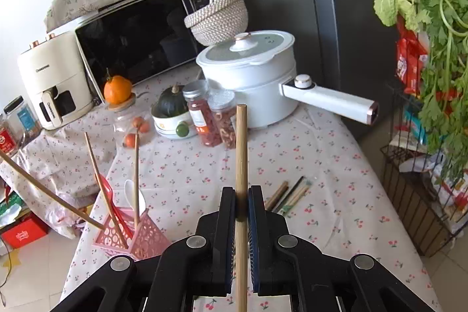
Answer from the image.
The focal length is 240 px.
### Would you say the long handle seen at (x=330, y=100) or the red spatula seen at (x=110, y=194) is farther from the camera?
the long handle

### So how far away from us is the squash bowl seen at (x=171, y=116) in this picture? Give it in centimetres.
60.4 cm

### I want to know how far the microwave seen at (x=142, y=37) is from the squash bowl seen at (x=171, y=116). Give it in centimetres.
27.9 cm

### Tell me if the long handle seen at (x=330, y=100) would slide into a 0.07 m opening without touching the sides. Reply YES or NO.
YES

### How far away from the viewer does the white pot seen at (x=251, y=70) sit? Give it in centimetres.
48.3 cm

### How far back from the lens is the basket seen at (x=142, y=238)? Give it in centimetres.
29.2 cm

